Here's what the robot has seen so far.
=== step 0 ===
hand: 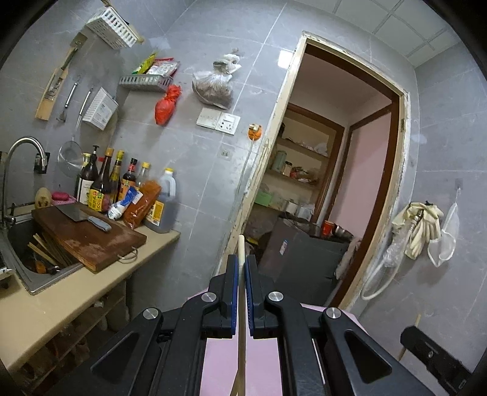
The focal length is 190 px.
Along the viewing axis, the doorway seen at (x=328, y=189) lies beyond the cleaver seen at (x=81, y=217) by 57.0 inches.
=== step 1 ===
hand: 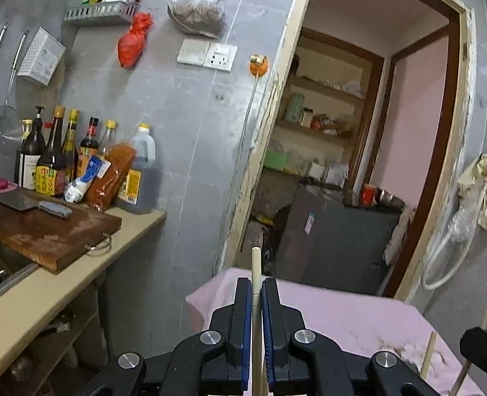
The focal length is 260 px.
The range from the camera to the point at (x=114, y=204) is 28.0 inches.
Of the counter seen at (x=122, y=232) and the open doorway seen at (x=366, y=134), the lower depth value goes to the counter.
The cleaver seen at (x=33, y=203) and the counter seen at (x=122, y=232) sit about 9.9 inches from each other.
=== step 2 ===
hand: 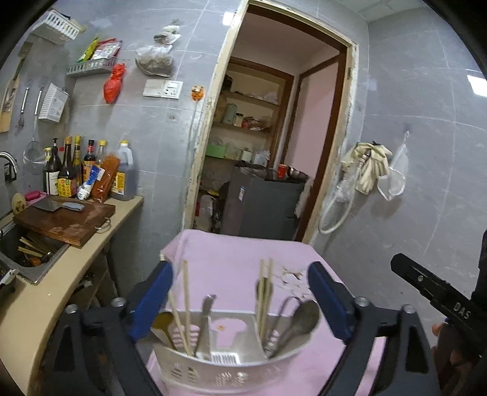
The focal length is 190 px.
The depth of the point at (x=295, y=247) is 26.6 inches.
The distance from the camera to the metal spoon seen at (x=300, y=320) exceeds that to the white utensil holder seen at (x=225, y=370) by 1.8 inches.
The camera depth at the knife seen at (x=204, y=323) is 7.4 inches.
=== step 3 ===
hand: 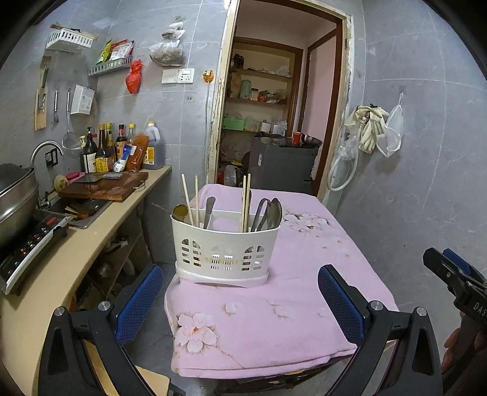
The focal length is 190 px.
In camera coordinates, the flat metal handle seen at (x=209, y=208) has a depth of 13.5 inches.
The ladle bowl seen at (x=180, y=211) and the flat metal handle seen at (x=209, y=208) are 2.2 inches apart.
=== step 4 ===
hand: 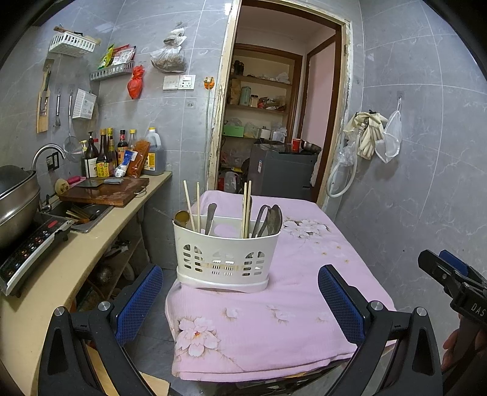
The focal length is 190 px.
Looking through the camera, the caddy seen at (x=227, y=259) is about 12.2 inches away.
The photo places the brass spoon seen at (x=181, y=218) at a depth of 12.6 inches.
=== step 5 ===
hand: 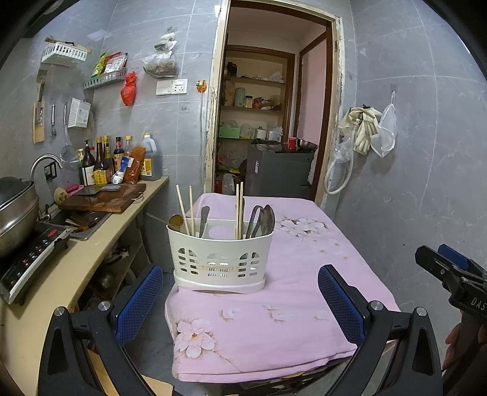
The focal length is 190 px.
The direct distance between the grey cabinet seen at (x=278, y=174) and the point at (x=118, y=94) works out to 49.4 inches.
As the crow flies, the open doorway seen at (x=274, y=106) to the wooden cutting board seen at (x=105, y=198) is 82.8 inches.
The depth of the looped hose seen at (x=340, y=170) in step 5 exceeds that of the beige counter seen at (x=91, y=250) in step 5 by 25.5 inches.
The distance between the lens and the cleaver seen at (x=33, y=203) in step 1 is 19.1 inches.
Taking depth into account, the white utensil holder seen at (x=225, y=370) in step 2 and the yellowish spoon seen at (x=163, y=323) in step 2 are 3.2 inches apart.
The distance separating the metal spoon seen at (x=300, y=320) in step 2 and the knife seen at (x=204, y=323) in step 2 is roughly 4.4 inches.
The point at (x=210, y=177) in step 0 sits 29.6 inches from the camera.
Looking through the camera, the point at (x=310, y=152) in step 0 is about 77.9 inches away.
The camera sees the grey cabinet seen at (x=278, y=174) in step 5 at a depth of 55.8 inches.
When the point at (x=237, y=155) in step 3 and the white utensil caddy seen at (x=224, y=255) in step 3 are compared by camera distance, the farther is the point at (x=237, y=155) in step 3.
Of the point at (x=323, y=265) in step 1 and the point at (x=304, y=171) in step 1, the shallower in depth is the point at (x=323, y=265) in step 1.
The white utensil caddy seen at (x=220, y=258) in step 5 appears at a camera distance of 12.1 inches.
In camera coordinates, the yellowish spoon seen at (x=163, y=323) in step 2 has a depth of 6.2 inches.
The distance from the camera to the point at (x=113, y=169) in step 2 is 24.3 inches.
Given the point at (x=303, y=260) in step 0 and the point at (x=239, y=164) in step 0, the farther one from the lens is the point at (x=303, y=260) in step 0.
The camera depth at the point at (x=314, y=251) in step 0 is 45.4 inches.
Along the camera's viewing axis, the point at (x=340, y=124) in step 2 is 34.1 inches out.
